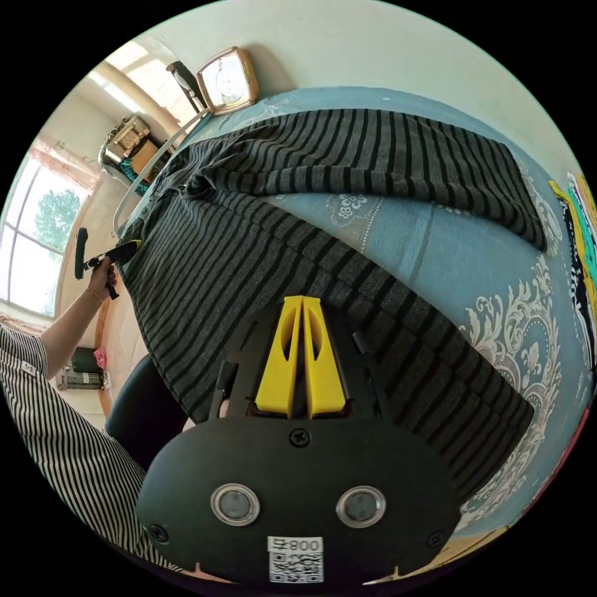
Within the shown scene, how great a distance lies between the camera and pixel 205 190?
0.307m

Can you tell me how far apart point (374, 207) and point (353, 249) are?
79 millimetres

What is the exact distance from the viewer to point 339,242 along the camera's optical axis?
18.5 centimetres

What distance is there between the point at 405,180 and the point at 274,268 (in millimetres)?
208

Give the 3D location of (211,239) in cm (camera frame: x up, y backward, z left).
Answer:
(11.2, -27.1, 15.6)

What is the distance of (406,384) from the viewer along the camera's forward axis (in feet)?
0.430

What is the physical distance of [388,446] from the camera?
4.0 cm

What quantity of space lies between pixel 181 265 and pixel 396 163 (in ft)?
1.345

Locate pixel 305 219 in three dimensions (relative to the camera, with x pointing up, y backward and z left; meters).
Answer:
(0.114, -0.223, -0.007)

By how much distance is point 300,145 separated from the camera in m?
0.256

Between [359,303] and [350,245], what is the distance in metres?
0.076

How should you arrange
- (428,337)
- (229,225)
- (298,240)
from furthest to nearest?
(229,225)
(298,240)
(428,337)

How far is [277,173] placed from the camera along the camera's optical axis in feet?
0.791

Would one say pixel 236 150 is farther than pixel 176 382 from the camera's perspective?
Yes

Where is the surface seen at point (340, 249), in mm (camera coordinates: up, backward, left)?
(58, -180, -43)

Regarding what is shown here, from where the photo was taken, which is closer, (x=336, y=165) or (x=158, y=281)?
(x=336, y=165)

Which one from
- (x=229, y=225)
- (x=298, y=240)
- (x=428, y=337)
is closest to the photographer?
(x=428, y=337)

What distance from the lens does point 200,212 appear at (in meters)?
0.288

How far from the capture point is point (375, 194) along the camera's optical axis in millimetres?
195

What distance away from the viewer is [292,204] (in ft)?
0.779

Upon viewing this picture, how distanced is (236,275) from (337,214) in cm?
16.1

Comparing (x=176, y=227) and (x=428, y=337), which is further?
(x=176, y=227)

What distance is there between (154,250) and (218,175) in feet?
0.859
